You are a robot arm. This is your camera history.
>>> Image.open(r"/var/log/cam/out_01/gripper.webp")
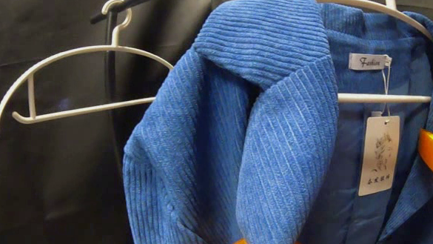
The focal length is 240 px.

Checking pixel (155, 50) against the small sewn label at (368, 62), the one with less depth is the small sewn label at (368, 62).
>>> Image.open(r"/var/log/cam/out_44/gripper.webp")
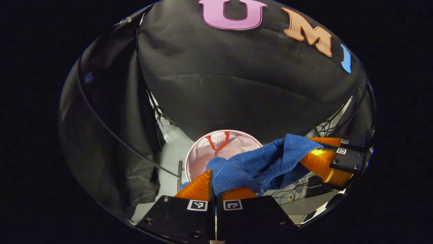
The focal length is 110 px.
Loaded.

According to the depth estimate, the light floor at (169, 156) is 82.1 cm from the camera.
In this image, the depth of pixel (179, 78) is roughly 48.8 cm.
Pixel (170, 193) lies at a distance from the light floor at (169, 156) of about 36.7 cm.
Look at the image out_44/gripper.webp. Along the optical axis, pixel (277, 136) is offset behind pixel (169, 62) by 25.5 cm.
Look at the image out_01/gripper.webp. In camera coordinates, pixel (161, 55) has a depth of 65.9 cm.
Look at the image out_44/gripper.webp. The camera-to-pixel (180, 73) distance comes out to 46.9 cm.
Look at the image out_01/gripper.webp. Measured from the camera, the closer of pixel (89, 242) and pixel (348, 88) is pixel (348, 88).
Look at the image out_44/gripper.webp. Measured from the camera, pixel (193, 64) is 43.0 cm away.
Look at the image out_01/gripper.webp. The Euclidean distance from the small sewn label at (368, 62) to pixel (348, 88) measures 3.4 cm.
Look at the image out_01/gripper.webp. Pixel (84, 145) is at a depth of 47.0 cm.
